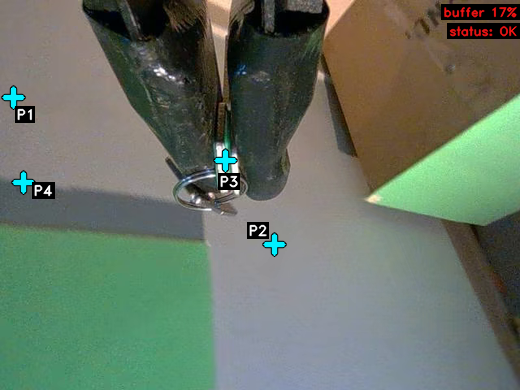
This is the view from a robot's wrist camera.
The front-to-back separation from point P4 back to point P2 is 15 cm.
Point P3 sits 8 cm from the camera.
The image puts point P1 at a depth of 40 cm.
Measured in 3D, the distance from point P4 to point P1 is 12 cm.
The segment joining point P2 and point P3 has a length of 44 cm.
